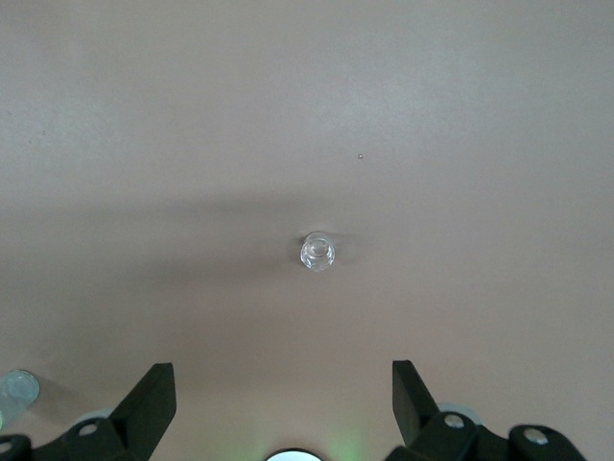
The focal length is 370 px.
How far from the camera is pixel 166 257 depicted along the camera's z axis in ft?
2.07

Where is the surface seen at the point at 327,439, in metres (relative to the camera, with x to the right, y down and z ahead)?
(0.035, 0.399, 0.709)

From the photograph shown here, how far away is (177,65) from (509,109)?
511 millimetres

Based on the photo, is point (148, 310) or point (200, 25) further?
point (148, 310)

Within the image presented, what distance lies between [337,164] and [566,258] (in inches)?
16.43

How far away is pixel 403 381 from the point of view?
0.452ft

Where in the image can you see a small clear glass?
(318, 253)

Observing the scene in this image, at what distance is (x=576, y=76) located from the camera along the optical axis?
55.2 centimetres

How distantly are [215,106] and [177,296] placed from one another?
0.33 meters

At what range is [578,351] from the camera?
2.154 feet

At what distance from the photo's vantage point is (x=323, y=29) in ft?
1.79

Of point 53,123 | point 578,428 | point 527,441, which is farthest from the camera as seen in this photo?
point 578,428

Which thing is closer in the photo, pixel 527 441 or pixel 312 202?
pixel 527 441

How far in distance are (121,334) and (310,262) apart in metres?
0.37

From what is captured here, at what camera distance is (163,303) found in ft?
2.13

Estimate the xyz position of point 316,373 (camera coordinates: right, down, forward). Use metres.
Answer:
(0.013, 0.257, 0.676)

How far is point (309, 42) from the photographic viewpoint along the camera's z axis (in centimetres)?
54.9

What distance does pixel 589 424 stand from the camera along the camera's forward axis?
690mm
